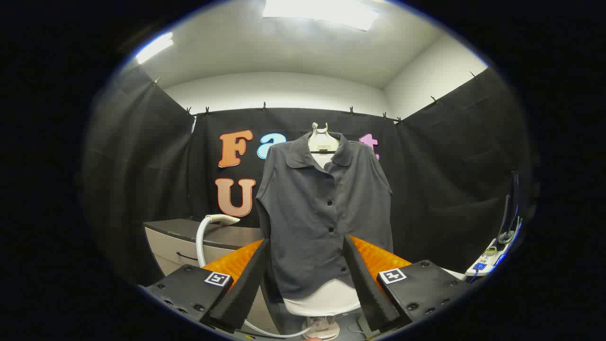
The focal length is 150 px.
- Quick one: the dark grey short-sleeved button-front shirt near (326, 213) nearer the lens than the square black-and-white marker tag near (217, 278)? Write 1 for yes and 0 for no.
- 0
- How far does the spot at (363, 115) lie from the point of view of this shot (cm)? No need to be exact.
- Relative to the camera, the spot at (363, 115) sits at a depth of 140 centimeters.
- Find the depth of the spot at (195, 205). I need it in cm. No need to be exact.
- The spot at (195, 205) appears at a camera distance of 99 centimeters.
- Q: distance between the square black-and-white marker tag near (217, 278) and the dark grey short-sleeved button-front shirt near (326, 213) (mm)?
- The distance from the square black-and-white marker tag near (217, 278) to the dark grey short-sleeved button-front shirt near (326, 213) is 430 millimeters.
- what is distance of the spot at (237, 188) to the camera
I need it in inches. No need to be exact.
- The range from the camera to the spot at (237, 188) is 42 inches.
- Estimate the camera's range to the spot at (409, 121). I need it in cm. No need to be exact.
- Looking through the camera, the spot at (409, 121) is about 130 centimeters away.
